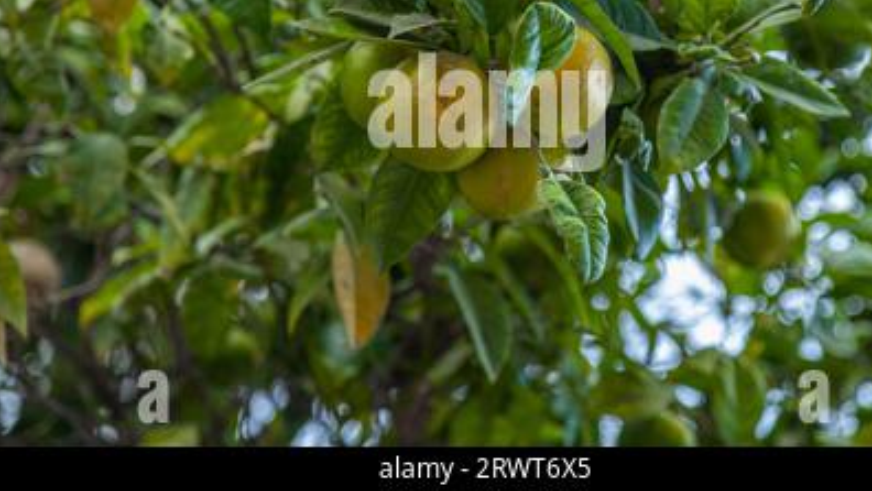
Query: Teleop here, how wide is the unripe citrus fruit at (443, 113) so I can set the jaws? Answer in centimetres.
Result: It's about 6.3 centimetres across.
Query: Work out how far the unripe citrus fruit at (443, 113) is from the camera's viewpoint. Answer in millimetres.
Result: It's about 1156 millimetres away.
